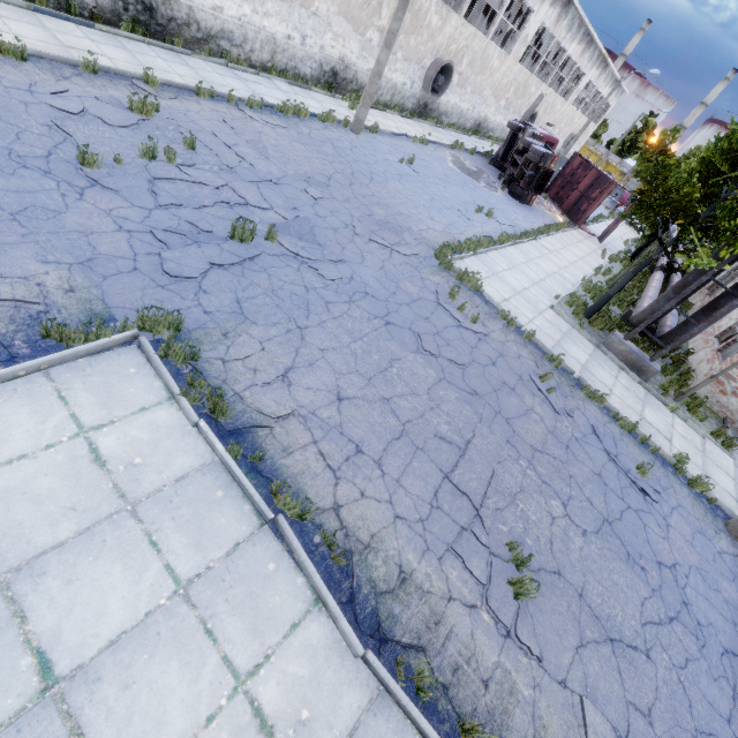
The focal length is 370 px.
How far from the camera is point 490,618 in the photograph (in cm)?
470

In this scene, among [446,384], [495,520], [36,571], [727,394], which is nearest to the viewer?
[36,571]

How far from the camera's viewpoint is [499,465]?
6.60 m

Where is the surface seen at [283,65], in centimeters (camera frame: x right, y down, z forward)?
(-385, -1361, 1653)

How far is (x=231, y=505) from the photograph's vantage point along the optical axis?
13.9 feet

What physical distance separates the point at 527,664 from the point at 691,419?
11400 mm

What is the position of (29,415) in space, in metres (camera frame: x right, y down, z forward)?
(-3.61, 0.50, 3.93)

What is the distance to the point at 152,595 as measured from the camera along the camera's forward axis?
3428 mm

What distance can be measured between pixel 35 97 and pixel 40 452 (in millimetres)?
8343

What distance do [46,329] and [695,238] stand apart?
1438 centimetres

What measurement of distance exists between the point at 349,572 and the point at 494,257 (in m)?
12.4

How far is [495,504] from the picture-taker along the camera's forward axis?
591 cm

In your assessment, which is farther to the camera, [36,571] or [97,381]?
[97,381]

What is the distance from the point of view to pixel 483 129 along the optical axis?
3247 centimetres

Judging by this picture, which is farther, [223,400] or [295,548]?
[223,400]

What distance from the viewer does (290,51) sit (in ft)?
53.5

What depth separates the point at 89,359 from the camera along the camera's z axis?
4.60 m

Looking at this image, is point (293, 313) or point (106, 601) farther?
point (293, 313)

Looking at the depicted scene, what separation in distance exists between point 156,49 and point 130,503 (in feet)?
51.0

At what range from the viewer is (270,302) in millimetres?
6727

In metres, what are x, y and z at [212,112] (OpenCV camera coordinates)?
(-4.67, -7.68, 11.04)

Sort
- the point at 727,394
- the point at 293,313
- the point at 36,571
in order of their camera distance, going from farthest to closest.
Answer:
the point at 727,394 > the point at 293,313 > the point at 36,571

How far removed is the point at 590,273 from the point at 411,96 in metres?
15.9
